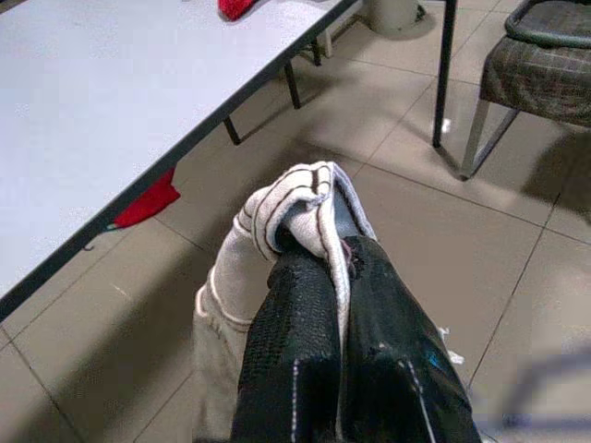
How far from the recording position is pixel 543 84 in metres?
0.79

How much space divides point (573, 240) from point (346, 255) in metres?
1.09

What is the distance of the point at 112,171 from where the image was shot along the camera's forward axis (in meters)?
0.33

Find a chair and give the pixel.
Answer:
[544, 74]

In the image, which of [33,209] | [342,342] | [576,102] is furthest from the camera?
[576,102]

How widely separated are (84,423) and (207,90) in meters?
0.89

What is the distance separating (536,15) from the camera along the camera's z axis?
851 mm

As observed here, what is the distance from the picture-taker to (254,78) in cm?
36.9

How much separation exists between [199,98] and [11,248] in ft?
0.68

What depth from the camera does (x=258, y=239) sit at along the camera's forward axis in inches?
3.57

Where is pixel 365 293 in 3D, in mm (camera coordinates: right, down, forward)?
(12, 12, 66)

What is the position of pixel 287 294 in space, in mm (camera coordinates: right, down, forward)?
(-2, 13, 68)

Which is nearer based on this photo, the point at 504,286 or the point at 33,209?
the point at 33,209

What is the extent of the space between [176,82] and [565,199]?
1046 millimetres

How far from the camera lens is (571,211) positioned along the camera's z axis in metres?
0.98

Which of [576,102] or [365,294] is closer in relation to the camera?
[365,294]

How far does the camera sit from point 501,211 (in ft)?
3.36

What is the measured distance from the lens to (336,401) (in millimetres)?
61
